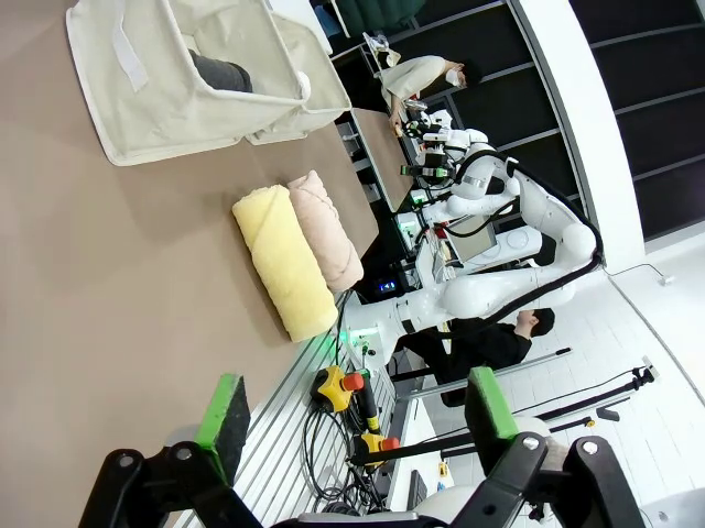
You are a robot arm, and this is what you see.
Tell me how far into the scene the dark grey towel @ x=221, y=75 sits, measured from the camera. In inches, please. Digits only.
17.8

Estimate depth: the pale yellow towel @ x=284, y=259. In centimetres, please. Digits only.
51.9

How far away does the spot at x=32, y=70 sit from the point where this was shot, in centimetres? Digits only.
25.9

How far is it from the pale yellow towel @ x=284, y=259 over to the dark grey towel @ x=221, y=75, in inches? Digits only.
10.1

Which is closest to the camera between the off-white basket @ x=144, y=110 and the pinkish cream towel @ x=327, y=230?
off-white basket

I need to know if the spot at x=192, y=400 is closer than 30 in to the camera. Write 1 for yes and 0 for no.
1

